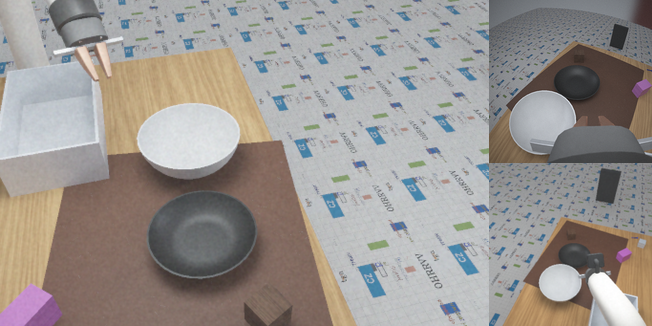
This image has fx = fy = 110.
Which side would I find the block at (641, 88) on relative to my fingers, left or right? Right.
Which side would I find the bowl at (540, 118) on relative to my fingers, left or right? Left.
find the forward offset of the bowl at (540, 118) from the fingertips along the approach axis
No need to be exact. Roughly 0.17 m.
How much more must the gripper move forward for its fingers to be level with the block at (641, 88)? No need to be exact. Roughly 0.26 m.
